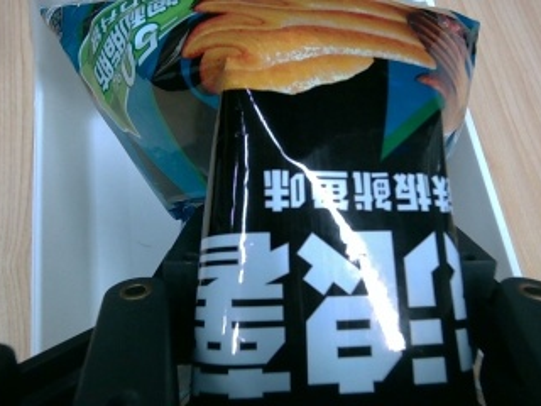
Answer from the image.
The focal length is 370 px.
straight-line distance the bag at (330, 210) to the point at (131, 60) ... 5.4 cm
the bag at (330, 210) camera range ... 6.4 cm
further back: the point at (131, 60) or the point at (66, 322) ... the point at (66, 322)
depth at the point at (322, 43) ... 6.9 cm
